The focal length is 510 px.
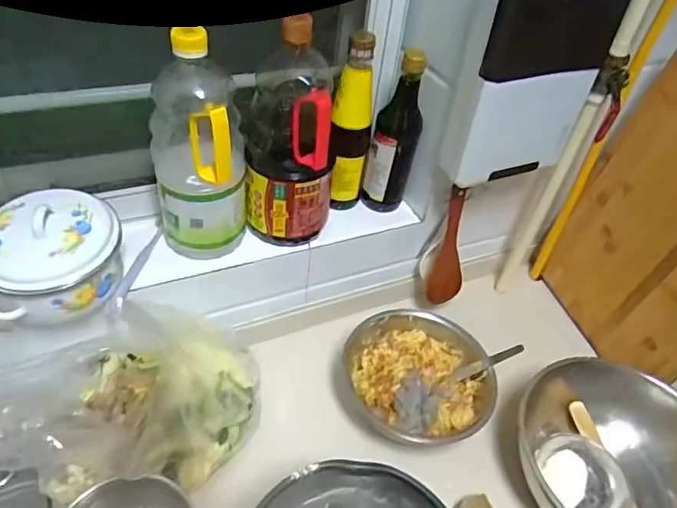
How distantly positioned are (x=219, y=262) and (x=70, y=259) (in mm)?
200

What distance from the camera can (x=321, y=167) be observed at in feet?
2.140

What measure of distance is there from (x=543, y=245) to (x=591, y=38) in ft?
1.513

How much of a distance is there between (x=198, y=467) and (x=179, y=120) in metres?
0.420

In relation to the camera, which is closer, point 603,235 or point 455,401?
point 455,401

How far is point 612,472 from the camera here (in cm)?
66.0

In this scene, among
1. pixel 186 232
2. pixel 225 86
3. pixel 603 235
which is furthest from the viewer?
pixel 603 235

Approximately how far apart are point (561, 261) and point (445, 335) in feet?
1.072

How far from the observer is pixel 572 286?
956 mm

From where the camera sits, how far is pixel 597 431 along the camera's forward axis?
29.48 inches

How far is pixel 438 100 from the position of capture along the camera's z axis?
0.699 metres

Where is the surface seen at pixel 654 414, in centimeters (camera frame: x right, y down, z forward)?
(44.5, 22.5, 71.9)

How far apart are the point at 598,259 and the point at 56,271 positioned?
2.762 feet

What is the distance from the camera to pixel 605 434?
767 mm

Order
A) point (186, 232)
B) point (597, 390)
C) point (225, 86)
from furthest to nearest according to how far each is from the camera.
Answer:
point (597, 390) > point (186, 232) > point (225, 86)

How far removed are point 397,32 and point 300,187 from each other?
0.275 m

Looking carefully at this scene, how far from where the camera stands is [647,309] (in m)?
0.814

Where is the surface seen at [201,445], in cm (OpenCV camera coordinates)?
(-17.6, 24.4, 64.7)

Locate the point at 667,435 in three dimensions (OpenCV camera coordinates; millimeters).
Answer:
(457, 251, 710)

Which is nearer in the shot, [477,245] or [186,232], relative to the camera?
[186,232]

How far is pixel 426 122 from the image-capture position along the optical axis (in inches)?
28.76

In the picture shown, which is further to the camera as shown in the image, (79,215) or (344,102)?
(344,102)

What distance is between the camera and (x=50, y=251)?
55.9 centimetres
